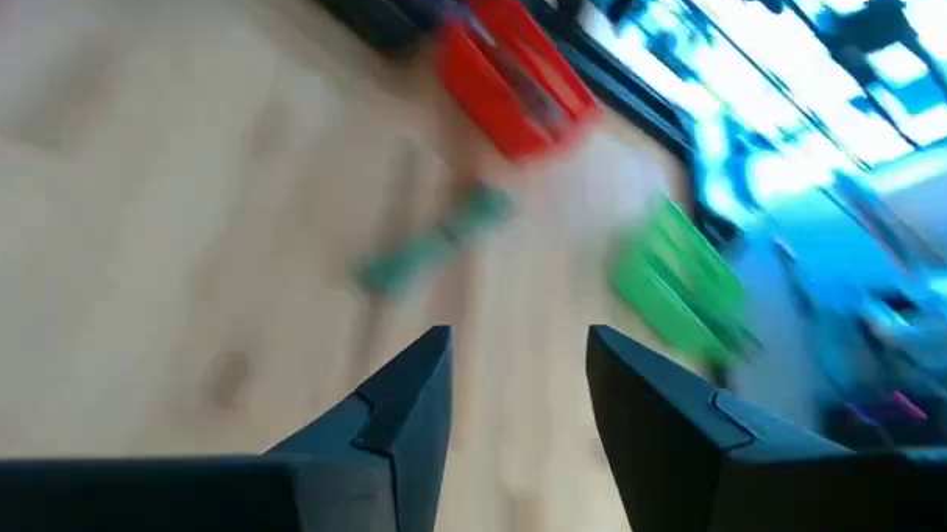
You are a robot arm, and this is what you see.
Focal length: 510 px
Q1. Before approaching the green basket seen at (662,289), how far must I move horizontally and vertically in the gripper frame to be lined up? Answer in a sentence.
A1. To line the gripper up with the green basket seen at (662,289) in its own frame, it should move 6.5 inches right and 5.7 inches down.

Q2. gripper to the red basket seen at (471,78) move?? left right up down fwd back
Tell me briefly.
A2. Looks like 0.7 inches left, 1.8 inches up and 15.0 inches forward.

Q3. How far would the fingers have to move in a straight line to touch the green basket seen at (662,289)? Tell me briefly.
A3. 16.2 inches away.

